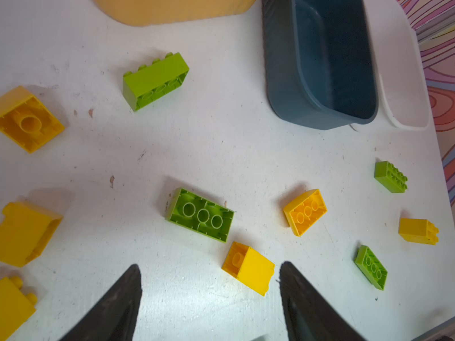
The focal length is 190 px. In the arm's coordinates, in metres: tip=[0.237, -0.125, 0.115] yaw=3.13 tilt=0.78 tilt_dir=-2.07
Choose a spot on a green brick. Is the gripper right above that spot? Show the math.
Green brick: pixel (194, 212)
Spot straight below the gripper: (160, 244)
Offset right in the image ≈ 0.026 m
Offset up in the image ≈ 0.029 m
Image right, in the arm's axes = (cos(yaw), sin(yaw)) = (cos(3.13), sin(3.13)) = (-1.000, 0.012)
Image up, in the arm's axes = (-sin(yaw), cos(yaw)) = (-0.012, -1.000)
Move = offset right × image right + offset up × image up = 0.026 × (-1.000, 0.012) + 0.029 × (-0.012, -1.000) = (-0.026, -0.029) m
New position = tip + move = (0.237, -0.125) + (-0.026, -0.029) = (0.211, -0.154) m
Length of the move = √((-0.026)² + (-0.029)²) = 0.039 m
Lined up (within 0.02 m)? 0.039 ≥ 0.02, so no
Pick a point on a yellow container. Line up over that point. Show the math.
Yellow container: pixel (131, 12)
Spot straight below the gripper: (160, 244)
Offset right in the image ≈ -0.044 m
Offset up in the image ≈ 0.207 m
Image right, in the arm's axes = (cos(yaw), sin(yaw)) = (cos(3.13), sin(3.13)) = (-1.000, 0.012)
Image up, in the arm's axes = (-sin(yaw), cos(yaw)) = (-0.012, -1.000)
Move = offset right × image right + offset up × image up = -0.044 × (-1.000, 0.012) + 0.207 × (-0.012, -1.000) = (0.042, -0.208) m
New position = tip + move = (0.237, -0.125) + (0.042, -0.208) = (0.279, -0.333) m
Length of the move = √(0.042² + (-0.208)²) = 0.212 m
Lined up already (within 0.02 m)? 0.212 ≥ 0.02, so no
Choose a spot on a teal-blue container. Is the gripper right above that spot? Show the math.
Teal-blue container: pixel (319, 64)
Spot straight below the gripper: (160, 244)
Offset right in the image ≈ 0.260 m
Offset up in the image ≈ 0.265 m
Image right, in the arm's axes = (cos(yaw), sin(yaw)) = (cos(3.13), sin(3.13)) = (-1.000, 0.012)
Image up, in the arm's axes = (-sin(yaw), cos(yaw)) = (-0.012, -1.000)
Move = offset right × image right + offset up × image up = 0.260 × (-1.000, 0.012) + 0.265 × (-0.012, -1.000) = (-0.263, -0.262) m
New position = tip + move = (0.237, -0.125) + (-0.263, -0.262) = (-0.026, -0.387) m
Length of the move = √((-0.263)² + (-0.262)²) = 0.371 m
Lined up (within 0.02 m)? 0.371 ≥ 0.02, so no
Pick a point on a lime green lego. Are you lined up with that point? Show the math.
Lime green lego: pixel (391, 178)
Spot straight below the gripper: (160, 244)
Offset right in the image ≈ 0.409 m
Offset up in the image ≈ 0.083 m
Image right, in the arm's axes = (cos(yaw), sin(yaw)) = (cos(3.13), sin(3.13)) = (-1.000, 0.012)
Image up, in the arm's axes = (-sin(yaw), cos(yaw)) = (-0.012, -1.000)
Move = offset right × image right + offset up × image up = 0.409 × (-1.000, 0.012) + 0.083 × (-0.012, -1.000) = (-0.410, -0.078) m
New position = tip + move = (0.237, -0.125) + (-0.410, -0.078) = (-0.173, -0.203) m
Length of the move = √((-0.410)² + (-0.078)²) = 0.417 m
Lined up (within 0.02 m)? 0.417 ≥ 0.02, so no
